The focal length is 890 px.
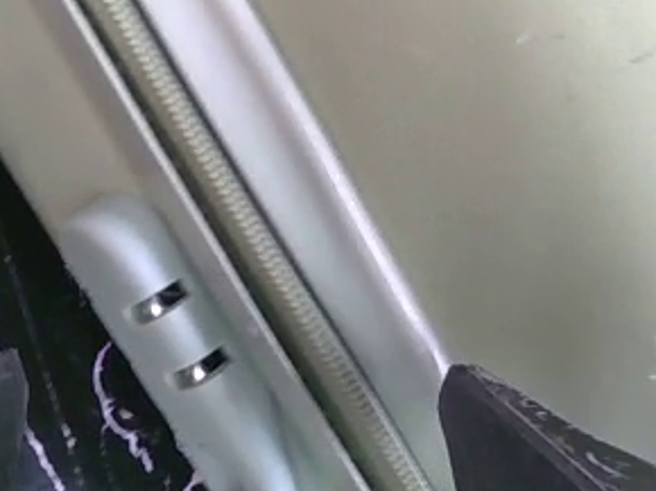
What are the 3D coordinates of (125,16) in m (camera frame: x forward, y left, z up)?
(0.156, 0.036, 0.041)

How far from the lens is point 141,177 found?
17.3 centimetres

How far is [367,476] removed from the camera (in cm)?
17.6

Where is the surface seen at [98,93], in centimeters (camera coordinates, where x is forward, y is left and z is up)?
(17.0, 4.5, 3.0)

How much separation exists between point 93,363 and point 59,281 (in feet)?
0.086

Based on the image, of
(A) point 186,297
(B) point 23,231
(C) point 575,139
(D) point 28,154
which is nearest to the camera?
(C) point 575,139

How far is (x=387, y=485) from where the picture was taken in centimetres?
17.4

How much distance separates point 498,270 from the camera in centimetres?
14.9

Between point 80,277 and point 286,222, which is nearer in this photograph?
point 286,222

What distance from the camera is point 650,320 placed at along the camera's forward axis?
137mm

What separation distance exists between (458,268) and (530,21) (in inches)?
1.74

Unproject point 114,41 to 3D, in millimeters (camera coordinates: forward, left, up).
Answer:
(160, 40, 38)

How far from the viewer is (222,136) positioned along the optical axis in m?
0.159

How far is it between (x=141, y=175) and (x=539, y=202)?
0.077 meters

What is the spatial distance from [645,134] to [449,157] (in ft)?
0.100

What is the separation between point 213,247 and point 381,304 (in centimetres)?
3.3

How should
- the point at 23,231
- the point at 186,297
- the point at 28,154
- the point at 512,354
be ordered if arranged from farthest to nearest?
the point at 23,231 > the point at 28,154 > the point at 186,297 > the point at 512,354

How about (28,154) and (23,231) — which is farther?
(23,231)

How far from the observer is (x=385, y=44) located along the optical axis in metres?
0.141

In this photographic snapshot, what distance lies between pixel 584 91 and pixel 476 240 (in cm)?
3.2

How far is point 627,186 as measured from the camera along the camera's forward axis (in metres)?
0.130

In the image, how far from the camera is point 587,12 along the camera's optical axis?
0.406ft

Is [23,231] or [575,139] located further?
[23,231]
